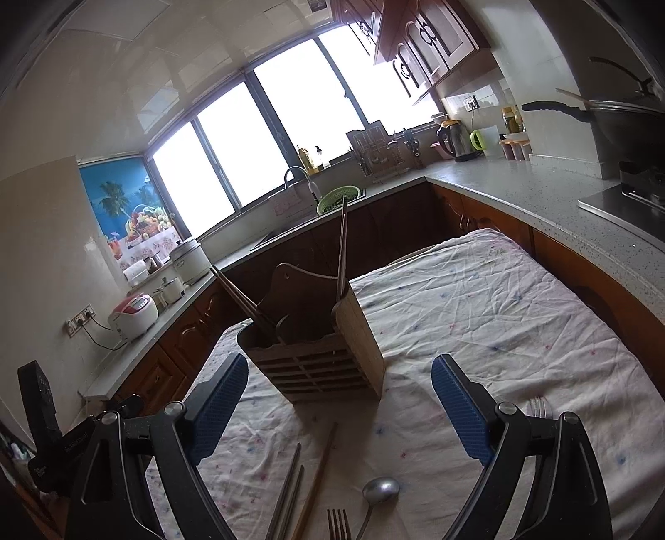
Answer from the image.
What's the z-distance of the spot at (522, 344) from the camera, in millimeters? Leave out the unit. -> 248
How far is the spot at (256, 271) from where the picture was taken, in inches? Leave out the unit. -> 61.8
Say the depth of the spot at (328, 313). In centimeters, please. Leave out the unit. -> 31.4
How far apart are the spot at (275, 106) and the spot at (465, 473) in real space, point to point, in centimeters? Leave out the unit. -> 238.8
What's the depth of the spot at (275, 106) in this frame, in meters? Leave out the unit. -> 1.730
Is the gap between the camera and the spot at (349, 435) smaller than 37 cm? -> yes
